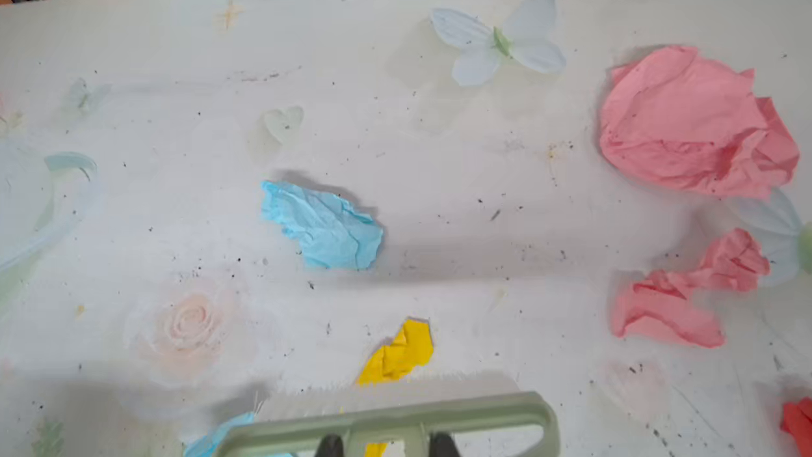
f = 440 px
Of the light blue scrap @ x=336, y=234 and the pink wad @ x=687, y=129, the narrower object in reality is the light blue scrap.
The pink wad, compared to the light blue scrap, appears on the right side in the image.
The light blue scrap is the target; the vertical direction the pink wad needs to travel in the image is down.
